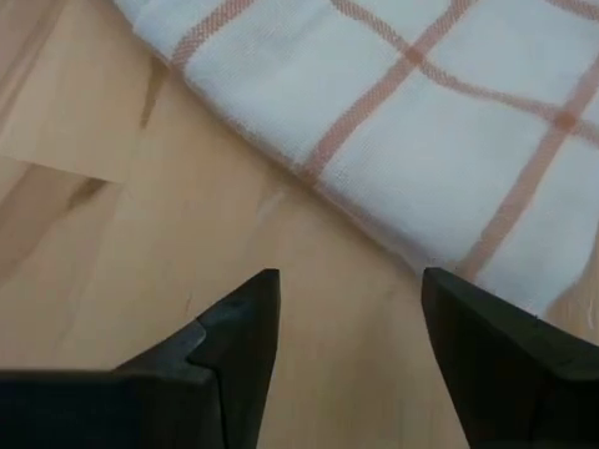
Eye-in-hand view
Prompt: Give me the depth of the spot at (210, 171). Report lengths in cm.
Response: 14

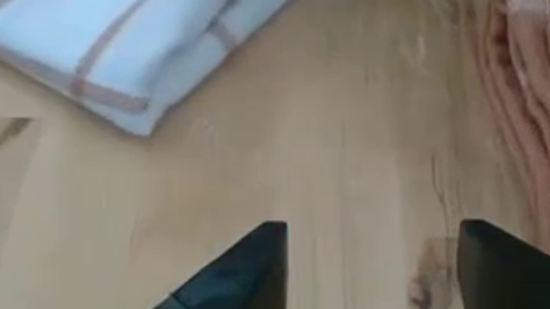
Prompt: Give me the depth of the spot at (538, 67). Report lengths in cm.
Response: 23

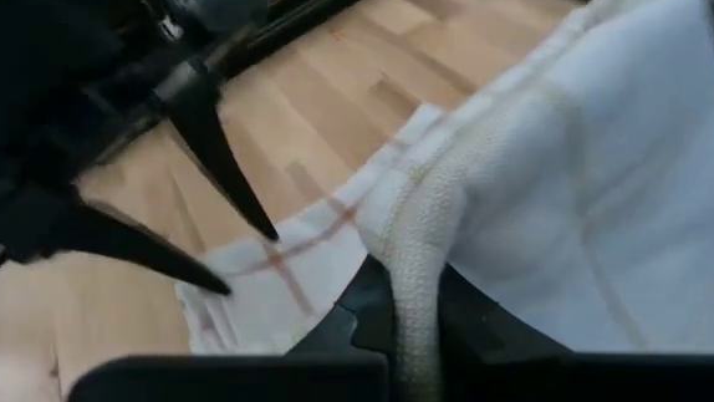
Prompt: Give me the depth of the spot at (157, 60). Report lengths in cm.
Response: 16

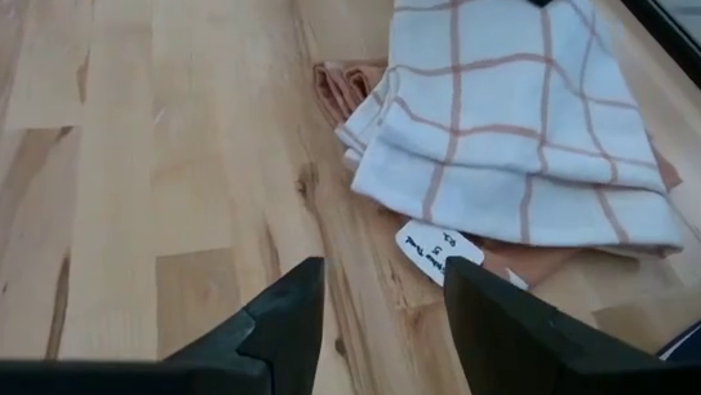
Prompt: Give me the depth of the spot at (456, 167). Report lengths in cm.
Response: 28

